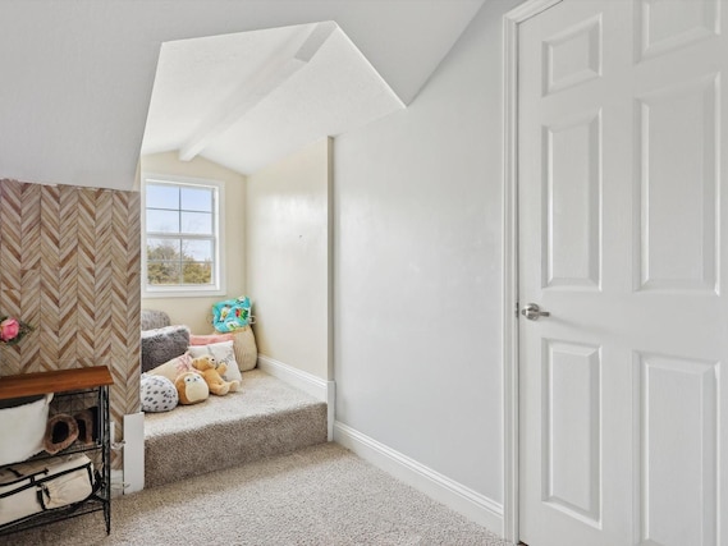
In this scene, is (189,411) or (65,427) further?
(189,411)

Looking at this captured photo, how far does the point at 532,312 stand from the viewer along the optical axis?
1.78 meters

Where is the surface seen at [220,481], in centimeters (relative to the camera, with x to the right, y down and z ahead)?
(-75, 109, 243)

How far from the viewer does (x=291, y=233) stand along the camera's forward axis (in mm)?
3437

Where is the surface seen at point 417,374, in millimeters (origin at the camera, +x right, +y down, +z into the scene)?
(277, 519, 2368)

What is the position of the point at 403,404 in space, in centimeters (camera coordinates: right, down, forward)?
(21, 70, 245)

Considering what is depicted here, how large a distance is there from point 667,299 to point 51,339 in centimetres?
253

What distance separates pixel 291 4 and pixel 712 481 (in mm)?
2099

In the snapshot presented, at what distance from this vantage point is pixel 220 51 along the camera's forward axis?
7.03 feet

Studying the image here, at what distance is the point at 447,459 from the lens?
2.18 meters

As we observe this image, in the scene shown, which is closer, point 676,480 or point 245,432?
point 676,480

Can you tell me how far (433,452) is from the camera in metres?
2.26

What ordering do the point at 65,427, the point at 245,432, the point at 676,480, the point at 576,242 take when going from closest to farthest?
the point at 676,480, the point at 576,242, the point at 65,427, the point at 245,432

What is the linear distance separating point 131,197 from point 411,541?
207 centimetres

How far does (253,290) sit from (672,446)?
3297mm

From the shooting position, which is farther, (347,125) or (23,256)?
(347,125)

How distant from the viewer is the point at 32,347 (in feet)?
7.02

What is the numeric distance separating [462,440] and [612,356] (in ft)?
2.72

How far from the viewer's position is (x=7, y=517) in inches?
69.5

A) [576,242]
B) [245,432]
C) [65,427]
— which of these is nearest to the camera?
[576,242]

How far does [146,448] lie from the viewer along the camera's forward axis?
2359 mm

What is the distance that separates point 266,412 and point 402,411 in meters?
0.85

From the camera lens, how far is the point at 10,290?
2.09 metres
